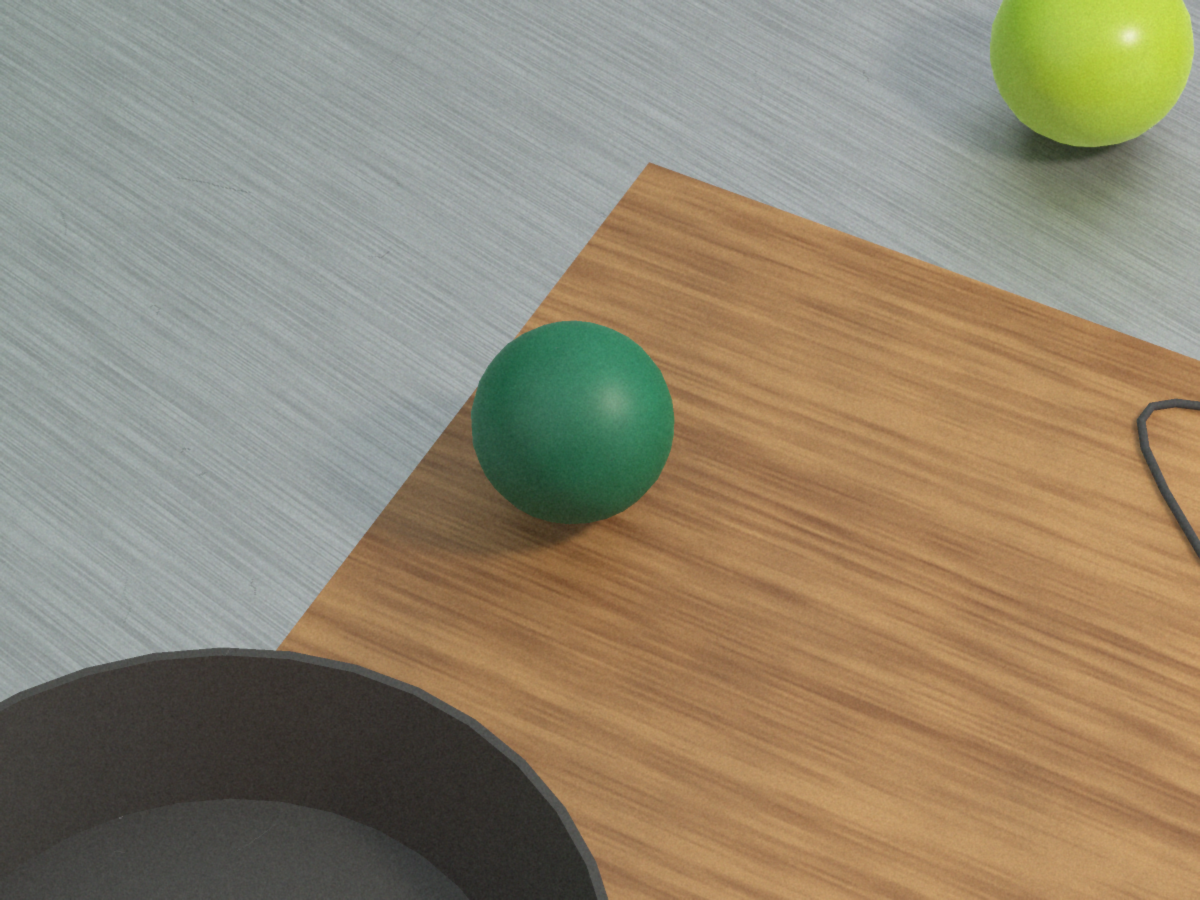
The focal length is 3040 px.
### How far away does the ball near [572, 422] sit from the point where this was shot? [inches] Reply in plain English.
Measured from the camera, the ball near [572, 422] is 37.8 in away.

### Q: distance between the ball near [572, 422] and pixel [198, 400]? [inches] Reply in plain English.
The ball near [572, 422] and pixel [198, 400] sit about 6.2 in from each other.

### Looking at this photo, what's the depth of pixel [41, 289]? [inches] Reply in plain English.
From the lens, pixel [41, 289] is about 42.7 in away.

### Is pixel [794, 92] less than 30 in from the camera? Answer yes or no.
No.

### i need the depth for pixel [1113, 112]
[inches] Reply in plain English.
Along the camera's viewing axis, pixel [1113, 112] is 42.9 in out.

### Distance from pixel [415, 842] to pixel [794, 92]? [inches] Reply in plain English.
Pixel [794, 92] and pixel [415, 842] sit about 14.5 in from each other.

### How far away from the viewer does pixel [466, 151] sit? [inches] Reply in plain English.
Pixel [466, 151] sits 44.5 in from the camera.

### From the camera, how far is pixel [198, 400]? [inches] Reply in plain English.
The distance from the camera to pixel [198, 400] is 41.3 in.

